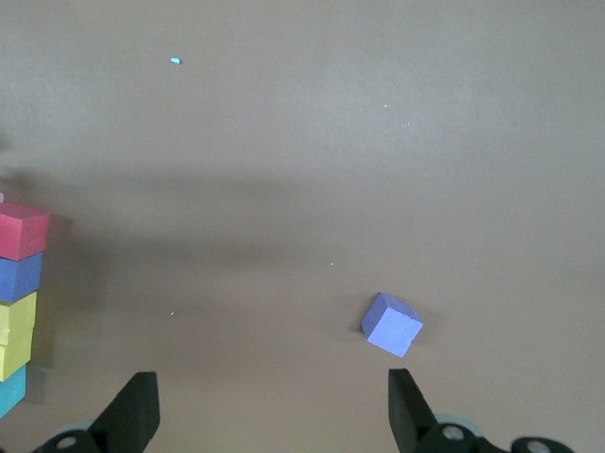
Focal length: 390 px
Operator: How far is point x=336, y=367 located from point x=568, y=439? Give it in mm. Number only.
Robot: 404
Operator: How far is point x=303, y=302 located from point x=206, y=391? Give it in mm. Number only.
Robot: 223
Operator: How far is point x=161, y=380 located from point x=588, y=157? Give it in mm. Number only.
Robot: 719
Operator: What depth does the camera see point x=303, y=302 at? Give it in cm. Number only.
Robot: 59.1
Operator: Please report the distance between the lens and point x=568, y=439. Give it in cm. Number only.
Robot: 63.4
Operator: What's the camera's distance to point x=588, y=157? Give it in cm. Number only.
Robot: 54.1
